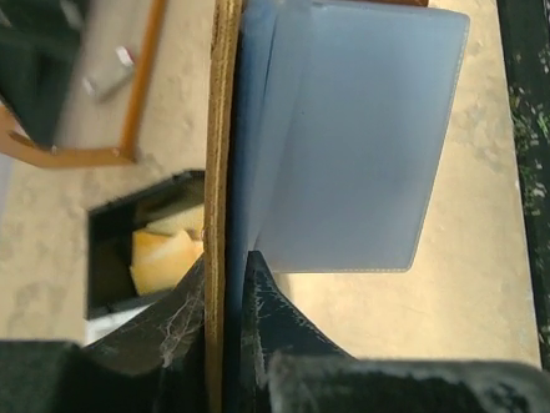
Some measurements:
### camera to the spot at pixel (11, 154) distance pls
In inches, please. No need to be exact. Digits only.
25

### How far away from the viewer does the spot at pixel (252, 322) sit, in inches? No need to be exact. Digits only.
4

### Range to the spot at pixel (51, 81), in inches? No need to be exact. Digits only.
11

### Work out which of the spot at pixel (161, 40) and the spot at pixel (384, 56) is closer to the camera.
spot at pixel (384, 56)

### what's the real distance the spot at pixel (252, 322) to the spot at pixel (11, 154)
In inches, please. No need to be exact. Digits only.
26

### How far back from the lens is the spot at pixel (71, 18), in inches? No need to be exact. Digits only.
10

